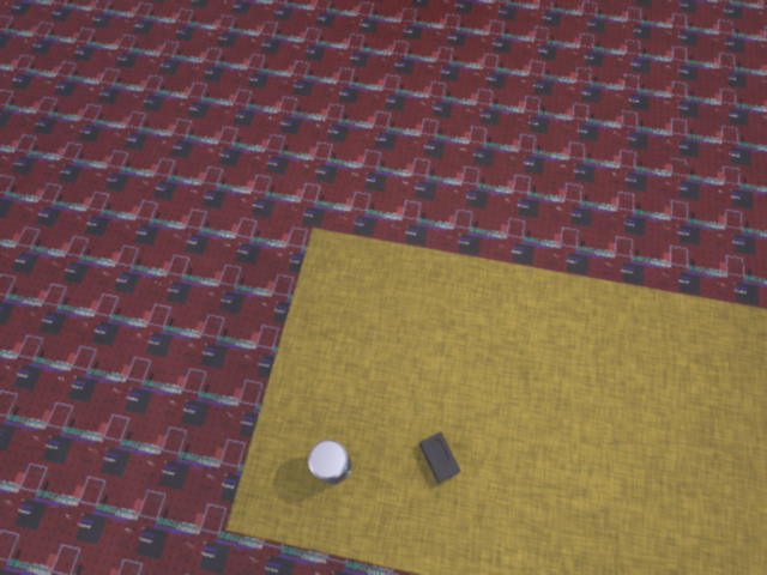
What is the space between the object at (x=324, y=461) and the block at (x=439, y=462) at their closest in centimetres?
13.1
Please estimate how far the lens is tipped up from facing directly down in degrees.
23
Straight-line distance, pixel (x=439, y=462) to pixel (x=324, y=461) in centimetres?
21.6
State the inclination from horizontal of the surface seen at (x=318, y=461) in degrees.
1
